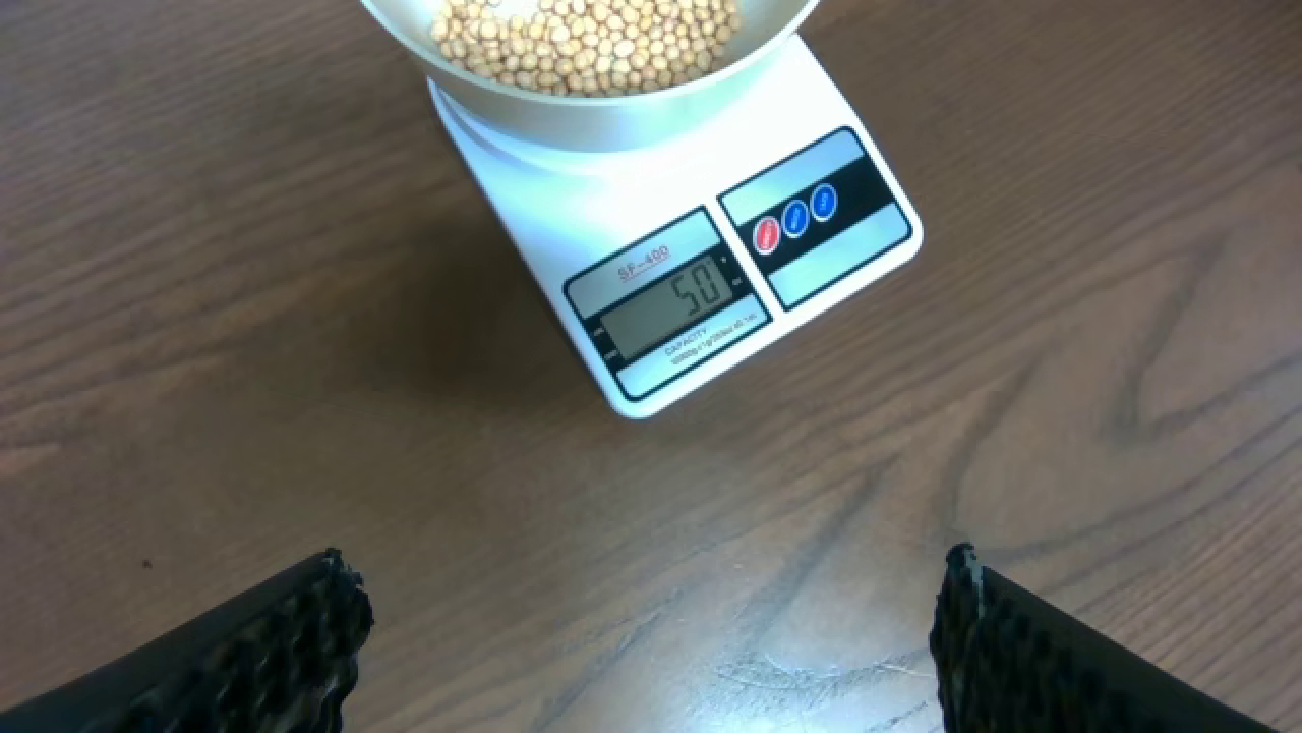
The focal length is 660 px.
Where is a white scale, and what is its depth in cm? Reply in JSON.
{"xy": [698, 237], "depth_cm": 27.1}
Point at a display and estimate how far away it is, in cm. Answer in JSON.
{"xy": [694, 292], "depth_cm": 26.9}
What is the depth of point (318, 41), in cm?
30.2
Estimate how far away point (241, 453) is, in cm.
26.5
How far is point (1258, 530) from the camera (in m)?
0.281
